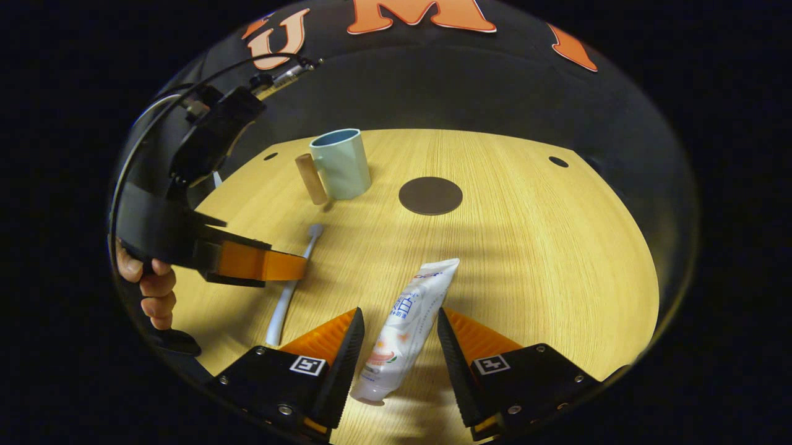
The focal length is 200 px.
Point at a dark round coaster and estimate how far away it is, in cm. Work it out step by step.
Location: (430, 195)
Edges: (399, 195), (462, 195)
Size in the image = 462 - 399 = 63 px
Real size ≈ 9.4 cm
Distance from the camera = focal length × real size / size in the image = 200 × 9.4 / 63 = 29.8 cm
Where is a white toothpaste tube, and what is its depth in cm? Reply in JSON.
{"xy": [413, 314], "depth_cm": 13.4}
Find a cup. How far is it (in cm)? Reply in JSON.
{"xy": [334, 164], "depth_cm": 24.8}
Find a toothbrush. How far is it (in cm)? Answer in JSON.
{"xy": [279, 316], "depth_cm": 16.5}
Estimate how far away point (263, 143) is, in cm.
61.1
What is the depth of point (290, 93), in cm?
42.0
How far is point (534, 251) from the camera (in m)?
0.20
